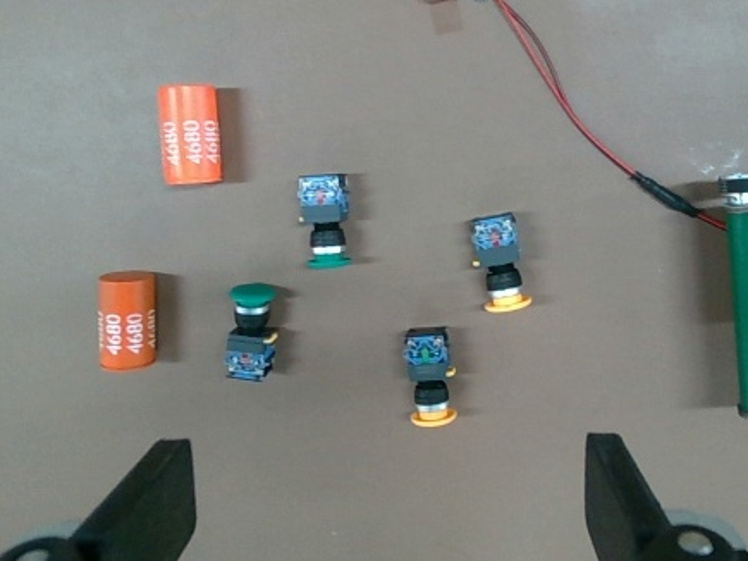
the orange cylinder seen at column 126, row 291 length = 8 centimetres
the orange cylinder seen at column 126, row 291 range from camera = 56 centimetres
